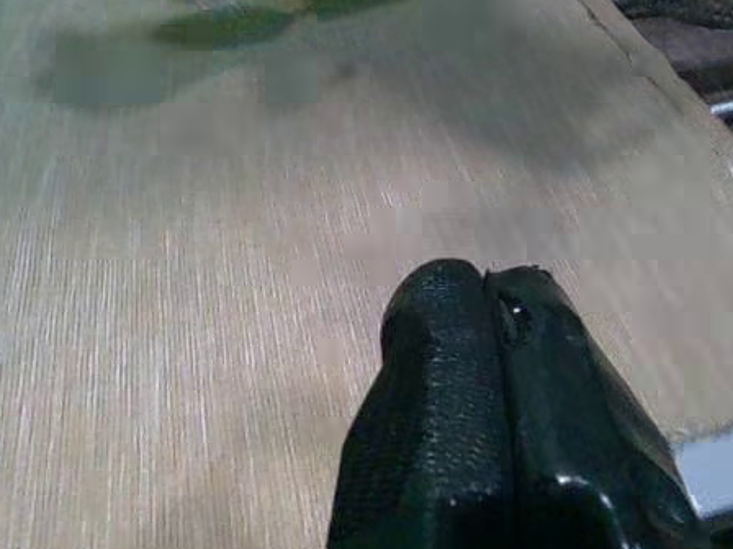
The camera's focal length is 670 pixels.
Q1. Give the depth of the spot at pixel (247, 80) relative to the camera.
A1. 24.5 cm.

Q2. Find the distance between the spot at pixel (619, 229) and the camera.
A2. 17.7 cm.

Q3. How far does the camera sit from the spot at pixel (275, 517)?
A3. 14.8 cm.

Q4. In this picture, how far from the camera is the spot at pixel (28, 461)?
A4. 16.6 cm.

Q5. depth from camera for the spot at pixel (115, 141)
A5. 23.5 cm.

